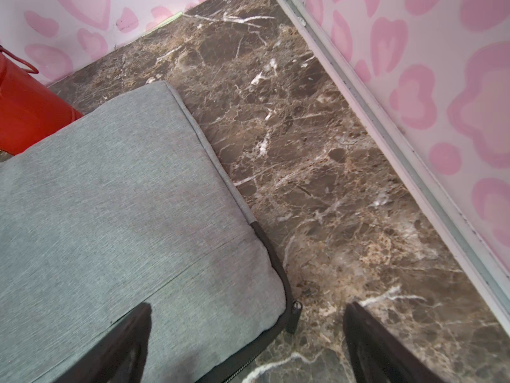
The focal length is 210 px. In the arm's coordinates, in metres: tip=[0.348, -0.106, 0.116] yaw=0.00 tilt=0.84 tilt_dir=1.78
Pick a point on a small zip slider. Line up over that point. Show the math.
Small zip slider: pixel (296, 311)
Where the gripper would land: (271, 298)
Gap right in the picture ~ 0.019 m
Gap up in the picture ~ -0.011 m
Picture right, in the arm's axes = (cos(yaw), sin(yaw)) = (cos(0.00), sin(0.00)) = (1.000, 0.000)
Picture up, in the arm's axes = (-sin(yaw), cos(yaw)) = (0.000, 1.000)
Move = gap right * picture right + gap up * picture up = 0.019 * (1.000, 0.000) + (-0.011) * (0.000, 1.000) = (0.019, -0.011) m
Target = tip + move = (0.348, -0.106) + (0.019, -0.011) = (0.367, -0.117) m
Length of the move = sqrt(0.019**2 + (-0.011)**2) = 0.022 m
Lined up already (within 0.02 m)? 0.022 >= 0.02, so no
